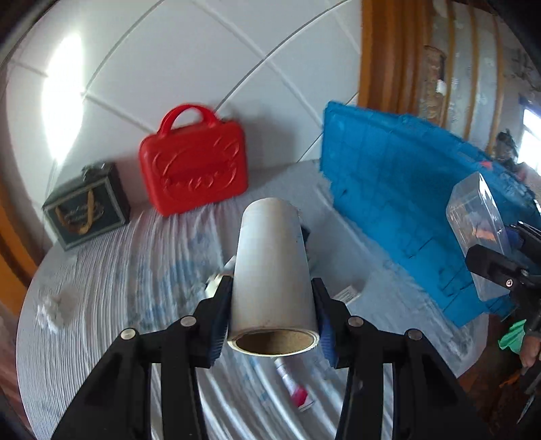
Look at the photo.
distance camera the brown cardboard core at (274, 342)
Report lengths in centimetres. 10.9 centimetres.
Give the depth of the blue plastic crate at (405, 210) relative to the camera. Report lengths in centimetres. 32.2 centimetres.
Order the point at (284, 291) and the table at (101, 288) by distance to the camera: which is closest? The point at (284, 291).
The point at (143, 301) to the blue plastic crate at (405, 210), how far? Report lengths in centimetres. 53.6 centimetres.
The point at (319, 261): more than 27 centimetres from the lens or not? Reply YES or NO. YES.
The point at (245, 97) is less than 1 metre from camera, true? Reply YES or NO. YES.
